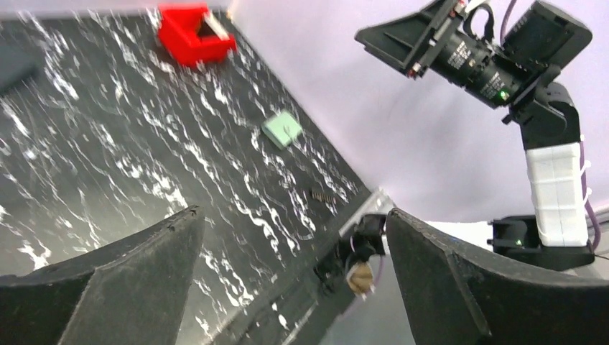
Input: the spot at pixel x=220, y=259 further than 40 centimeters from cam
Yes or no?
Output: yes
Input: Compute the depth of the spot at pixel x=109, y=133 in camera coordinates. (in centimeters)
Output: The spot at pixel x=109, y=133 sits about 57.5 centimeters away.
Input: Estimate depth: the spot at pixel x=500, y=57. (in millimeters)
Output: It's 374 millimeters away.
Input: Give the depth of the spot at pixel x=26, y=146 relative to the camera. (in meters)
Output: Close to 0.490 meters.
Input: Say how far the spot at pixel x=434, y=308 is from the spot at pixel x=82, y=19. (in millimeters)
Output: That's roughly 853 millimeters.
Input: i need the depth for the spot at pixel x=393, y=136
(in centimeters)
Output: Close to 84.4 centimeters.
